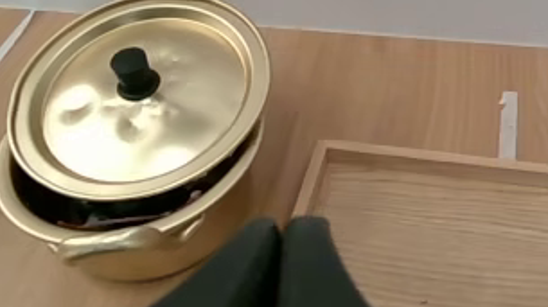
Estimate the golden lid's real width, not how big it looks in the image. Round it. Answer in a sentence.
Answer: The estimated width of the golden lid is 7 in.
